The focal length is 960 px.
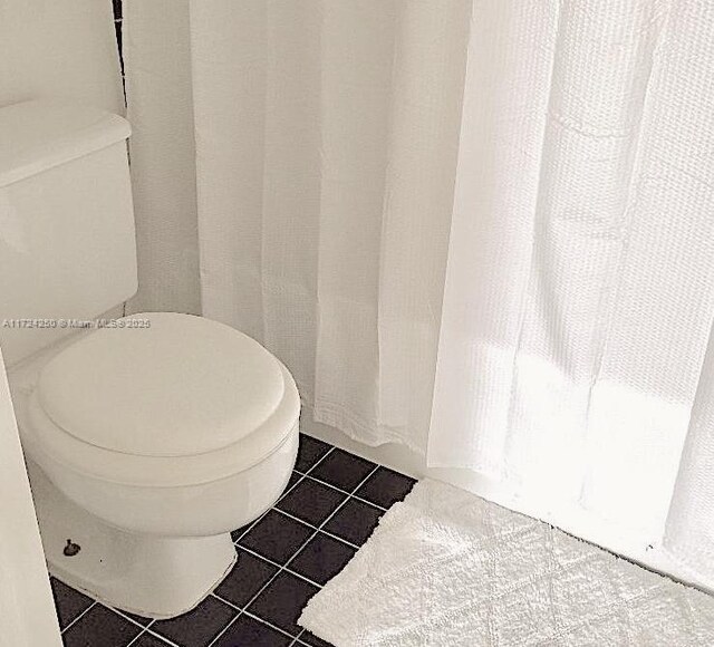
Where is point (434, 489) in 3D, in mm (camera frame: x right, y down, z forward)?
(153, 327, 1896)

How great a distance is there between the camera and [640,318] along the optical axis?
144cm

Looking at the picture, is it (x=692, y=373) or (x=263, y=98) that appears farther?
(x=263, y=98)

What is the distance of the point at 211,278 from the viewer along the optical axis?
188 cm

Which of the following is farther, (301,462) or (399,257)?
(301,462)

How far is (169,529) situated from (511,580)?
0.66 meters

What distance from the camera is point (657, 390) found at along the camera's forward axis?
1.49 meters

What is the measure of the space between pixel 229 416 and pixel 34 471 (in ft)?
1.52

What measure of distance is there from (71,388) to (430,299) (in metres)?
0.61

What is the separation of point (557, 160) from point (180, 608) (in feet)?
3.14

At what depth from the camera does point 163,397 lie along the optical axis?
1387 mm

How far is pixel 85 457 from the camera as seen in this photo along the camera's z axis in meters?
1.33

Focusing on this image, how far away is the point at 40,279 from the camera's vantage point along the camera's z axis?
1527 millimetres

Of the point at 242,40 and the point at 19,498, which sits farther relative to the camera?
the point at 242,40

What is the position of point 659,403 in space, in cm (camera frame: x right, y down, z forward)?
(47, 12, 150)

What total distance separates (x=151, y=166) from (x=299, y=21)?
46 cm

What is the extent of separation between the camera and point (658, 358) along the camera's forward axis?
1.46 m

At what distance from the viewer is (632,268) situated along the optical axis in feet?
4.66

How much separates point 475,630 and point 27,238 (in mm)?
964

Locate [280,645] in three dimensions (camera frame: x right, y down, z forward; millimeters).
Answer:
(-125, 525, 1565)

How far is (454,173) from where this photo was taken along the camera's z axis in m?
1.53

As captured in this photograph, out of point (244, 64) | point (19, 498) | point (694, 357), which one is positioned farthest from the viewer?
point (244, 64)

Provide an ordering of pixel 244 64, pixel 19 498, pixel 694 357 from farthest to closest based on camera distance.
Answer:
pixel 244 64, pixel 694 357, pixel 19 498
